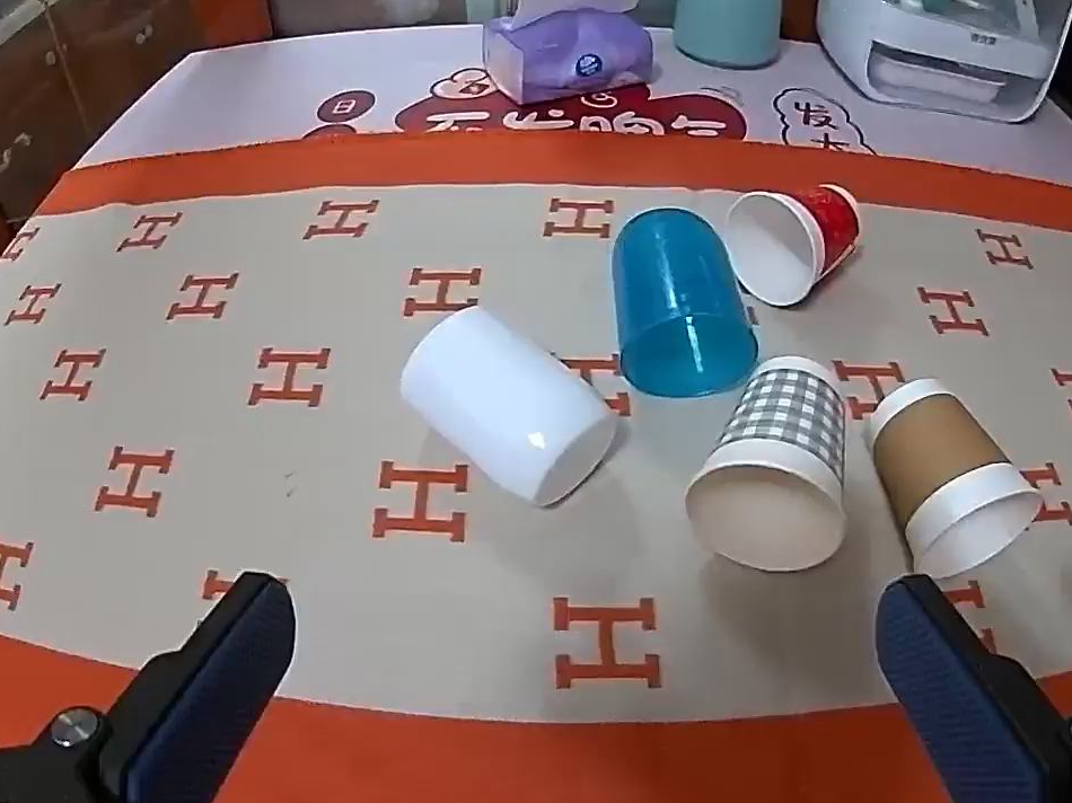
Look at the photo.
1. What's the grasp width for the blue plastic cup at [683, 325]?
Approximately 66 mm
2. What would the blue plastic cup at [683, 325] measure tip to tip?
Approximately 109 mm
3. Based on this photo, what's the distance between the purple tissue pack at [577, 50] and the teal canister at [727, 9]?
Approximately 169 mm
